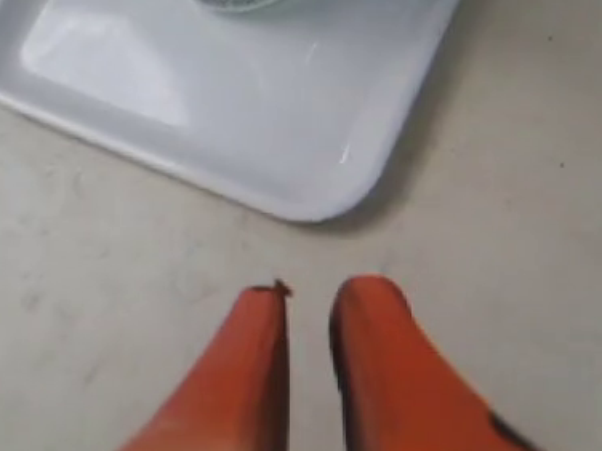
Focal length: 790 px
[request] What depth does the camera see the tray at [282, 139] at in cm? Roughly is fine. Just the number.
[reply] 33
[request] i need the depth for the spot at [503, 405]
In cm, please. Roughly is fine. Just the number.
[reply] 29
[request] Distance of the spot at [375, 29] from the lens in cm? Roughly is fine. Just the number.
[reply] 34
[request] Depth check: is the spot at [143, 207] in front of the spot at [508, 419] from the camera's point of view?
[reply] No
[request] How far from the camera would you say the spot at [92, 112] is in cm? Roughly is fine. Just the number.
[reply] 35
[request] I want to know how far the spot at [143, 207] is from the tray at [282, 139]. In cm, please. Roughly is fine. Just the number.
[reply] 6
